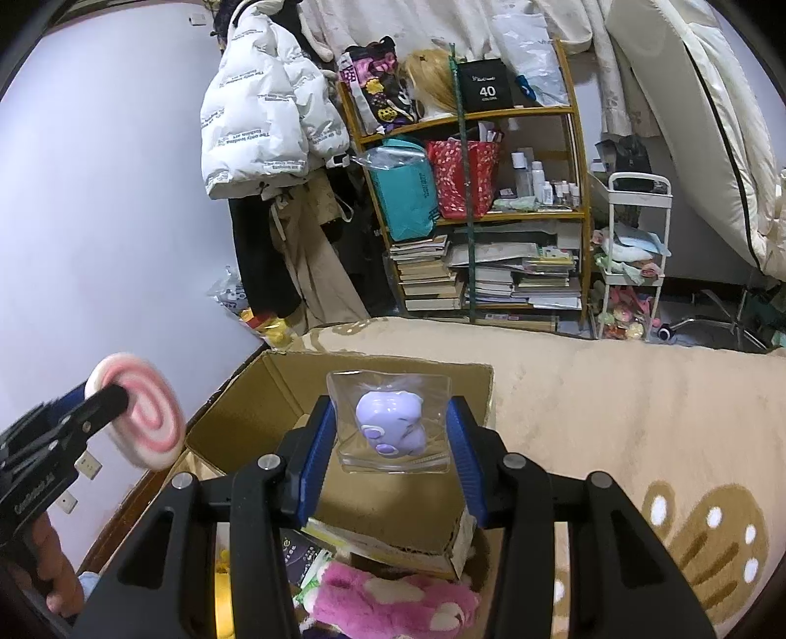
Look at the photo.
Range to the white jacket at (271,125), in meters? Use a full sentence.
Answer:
The estimated depth of the white jacket at (271,125) from the camera is 0.591 m.
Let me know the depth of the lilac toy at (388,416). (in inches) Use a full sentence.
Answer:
The lilac toy at (388,416) has a depth from the camera of 4.7 in.
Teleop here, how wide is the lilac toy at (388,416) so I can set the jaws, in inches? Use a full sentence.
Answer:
Side to side, the width of the lilac toy at (388,416) is about 1.0 in.
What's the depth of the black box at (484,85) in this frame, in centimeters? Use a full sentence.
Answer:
The z-distance from the camera to the black box at (484,85) is 62.0 cm.
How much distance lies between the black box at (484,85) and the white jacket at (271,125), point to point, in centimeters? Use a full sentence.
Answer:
The black box at (484,85) and the white jacket at (271,125) sit about 58.7 cm from each other.
